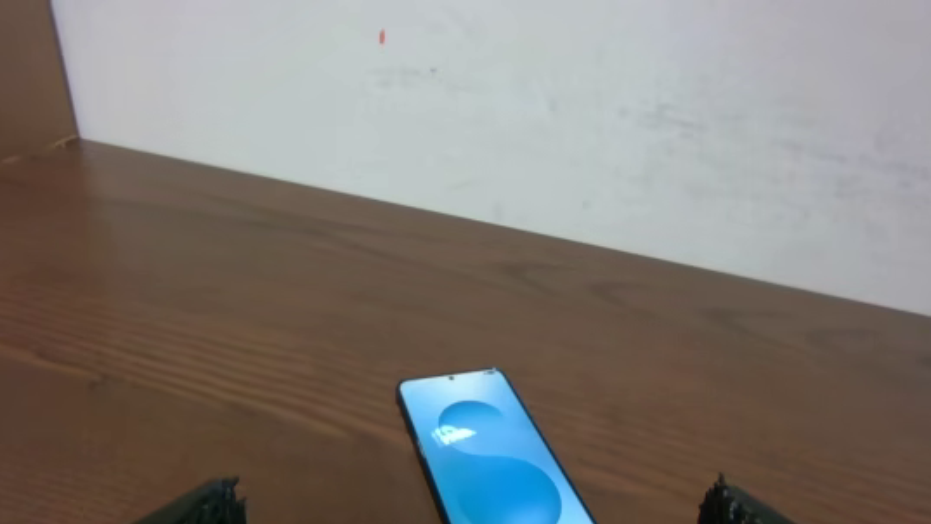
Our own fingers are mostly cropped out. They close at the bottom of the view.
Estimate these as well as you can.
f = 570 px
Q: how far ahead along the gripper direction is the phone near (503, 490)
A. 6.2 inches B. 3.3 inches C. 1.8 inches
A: A. 6.2 inches
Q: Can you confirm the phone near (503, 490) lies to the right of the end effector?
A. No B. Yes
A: B. Yes
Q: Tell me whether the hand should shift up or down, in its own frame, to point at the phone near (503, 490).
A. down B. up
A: A. down
